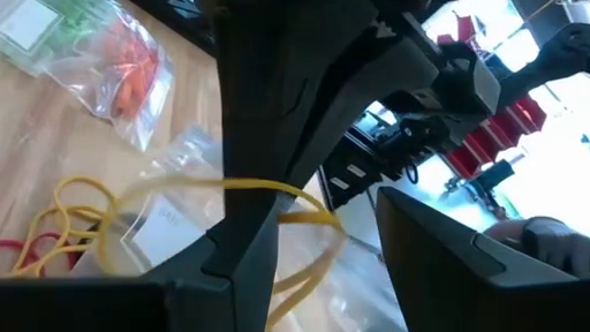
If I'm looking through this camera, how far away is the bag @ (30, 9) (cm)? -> Approx. 26.6 cm
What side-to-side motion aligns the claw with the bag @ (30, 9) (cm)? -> 20.3 cm left
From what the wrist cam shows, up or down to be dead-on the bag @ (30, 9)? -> Up
